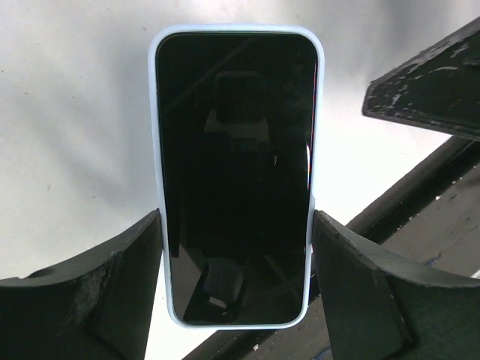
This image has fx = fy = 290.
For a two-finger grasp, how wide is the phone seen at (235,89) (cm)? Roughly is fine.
7 centimeters

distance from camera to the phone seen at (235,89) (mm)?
124 millimeters

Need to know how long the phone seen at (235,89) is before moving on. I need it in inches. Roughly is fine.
6 inches

